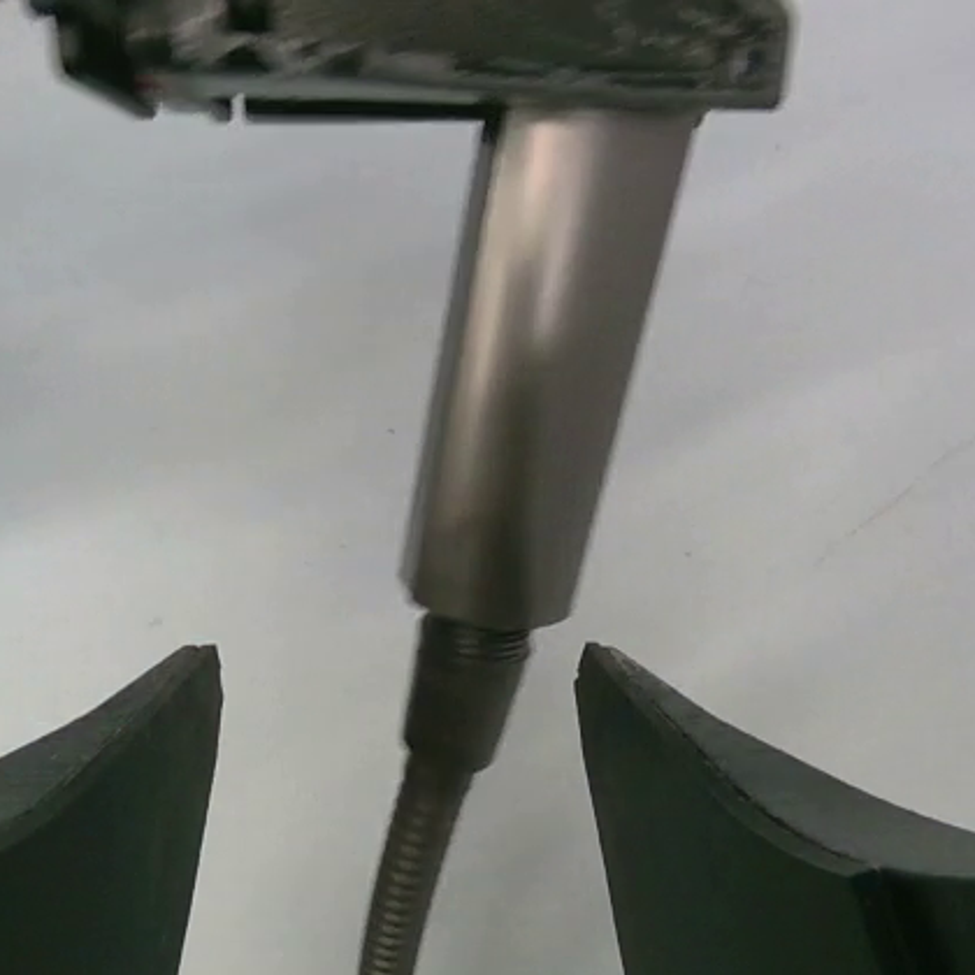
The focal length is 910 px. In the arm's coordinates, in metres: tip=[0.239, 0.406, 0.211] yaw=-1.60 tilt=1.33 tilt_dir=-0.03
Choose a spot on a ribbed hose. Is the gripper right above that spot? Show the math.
Ribbed hose: pixel (432, 790)
Spot straight below the gripper: (396, 712)
Error right in the picture ≈ 0.007 m
Error up in the picture ≈ -0.013 m
Picture right, in the arm's axes = (cos(yaw), sin(yaw)) = (cos(-1.60), sin(-1.60)) = (-0.029, -1.000)
Picture up, in the arm's axes = (-sin(yaw), cos(yaw)) = (1.000, -0.029)
Move = error right × picture right + error up × picture up = 0.007 × (-0.029, -1.000) + (-0.013) × (1.000, -0.029) = (-0.013, -0.007) m
New position = tip + move = (0.239, 0.406) + (-0.013, -0.007) = (0.226, 0.399) m
Length of the move = √((-0.013)² + (-0.007)²) = 0.015 m
Lined up (within 0.02 m)? 0.015 < 0.02, so yes
